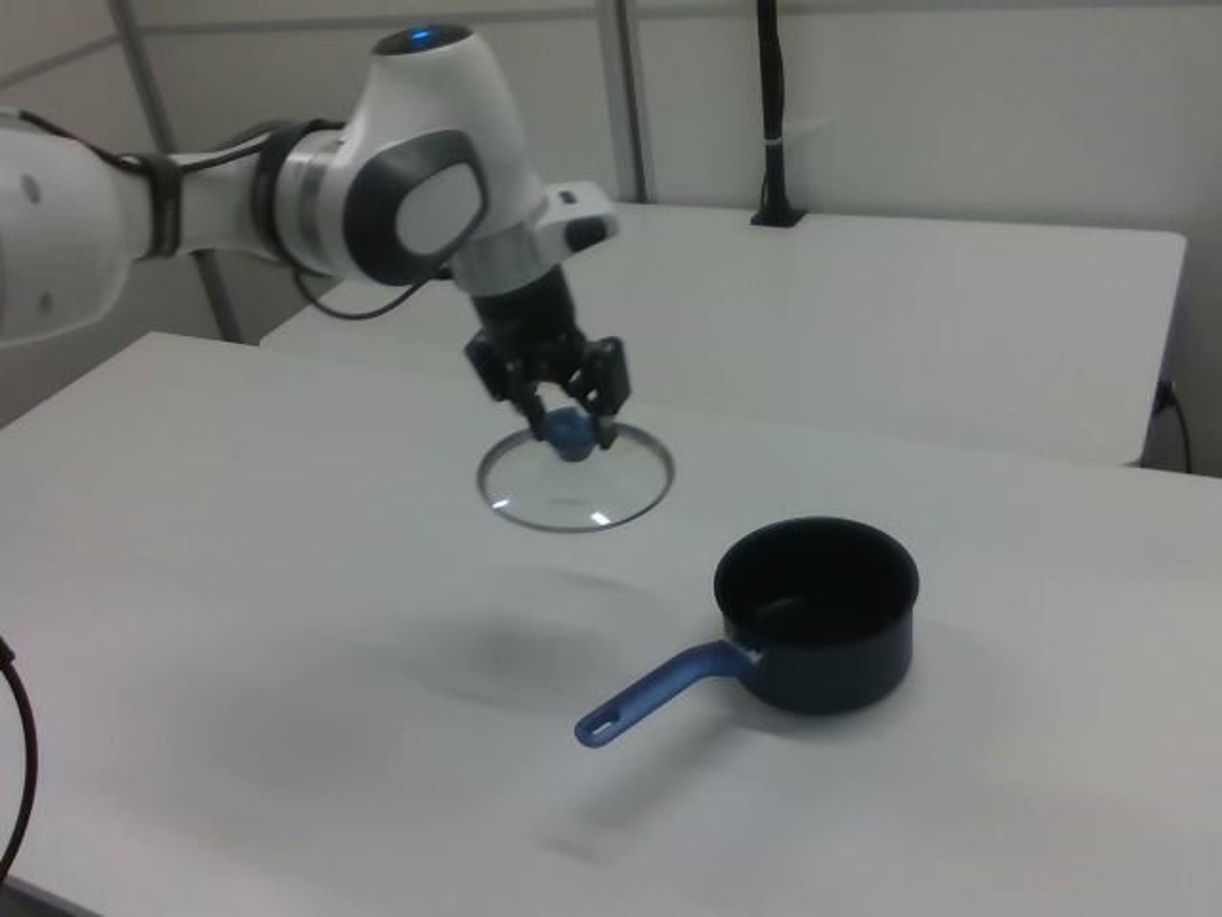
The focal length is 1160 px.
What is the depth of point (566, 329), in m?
0.887
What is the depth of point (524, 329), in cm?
87.0
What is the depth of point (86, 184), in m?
0.579
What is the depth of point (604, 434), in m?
0.952
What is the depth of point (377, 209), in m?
0.718
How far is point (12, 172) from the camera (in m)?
0.552
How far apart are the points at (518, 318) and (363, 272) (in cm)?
15.1
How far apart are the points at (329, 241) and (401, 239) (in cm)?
4.8
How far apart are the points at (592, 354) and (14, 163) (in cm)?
44.0
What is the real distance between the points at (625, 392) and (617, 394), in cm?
0.8
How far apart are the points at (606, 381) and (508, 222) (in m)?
0.153
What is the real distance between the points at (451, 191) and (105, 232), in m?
0.228
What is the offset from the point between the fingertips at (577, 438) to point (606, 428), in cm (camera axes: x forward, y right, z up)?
-3.7, 2.5, 0.7
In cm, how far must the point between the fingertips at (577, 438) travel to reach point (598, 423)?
4.8
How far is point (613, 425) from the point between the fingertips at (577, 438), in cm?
4.8
